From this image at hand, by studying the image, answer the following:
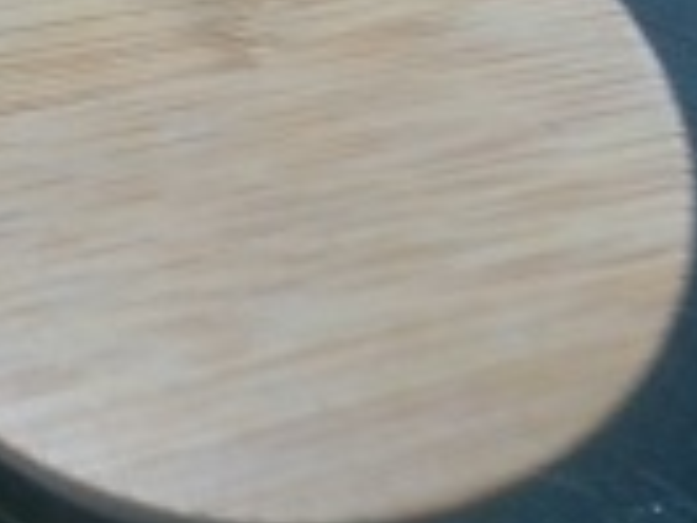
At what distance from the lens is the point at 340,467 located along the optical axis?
0.221 feet

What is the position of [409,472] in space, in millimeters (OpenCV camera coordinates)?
(3, 12, 68)

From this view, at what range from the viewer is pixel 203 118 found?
7.8 cm

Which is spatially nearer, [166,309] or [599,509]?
[166,309]

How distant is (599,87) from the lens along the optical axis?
0.285 ft

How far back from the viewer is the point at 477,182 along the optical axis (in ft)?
0.263

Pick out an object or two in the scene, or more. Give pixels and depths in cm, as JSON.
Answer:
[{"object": "flat bamboo lid", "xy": [250, 256], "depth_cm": 7.3}]

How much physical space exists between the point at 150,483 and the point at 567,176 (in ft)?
0.119

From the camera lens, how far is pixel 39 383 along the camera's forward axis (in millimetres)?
66

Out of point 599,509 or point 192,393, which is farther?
point 599,509

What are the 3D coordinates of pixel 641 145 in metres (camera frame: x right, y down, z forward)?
(0.020, -0.008, 0.085)

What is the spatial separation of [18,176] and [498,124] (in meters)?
0.034

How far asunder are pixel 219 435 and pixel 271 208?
16mm

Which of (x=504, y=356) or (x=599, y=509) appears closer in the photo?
(x=504, y=356)

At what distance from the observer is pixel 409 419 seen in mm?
70

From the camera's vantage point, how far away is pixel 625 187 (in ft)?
0.271

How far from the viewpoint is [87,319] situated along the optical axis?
0.225ft

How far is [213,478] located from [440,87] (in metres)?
0.034
